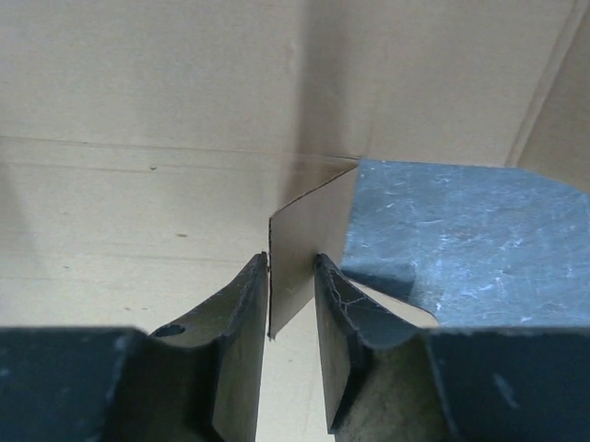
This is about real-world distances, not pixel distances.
- direct distance pixel column 548, row 254–pixel column 158, row 14: 20 cm
- viewer distance to pixel column 136, row 107: 14 cm
- depth reading for pixel column 548, row 254: 18 cm
- straight-line distance pixel column 28, row 108 to pixel column 536, row 61: 19 cm
- nearer to lens (pixel column 158, row 14 / pixel column 134, row 181): Pixel column 158, row 14
- pixel column 363, row 215 depth value: 16 cm
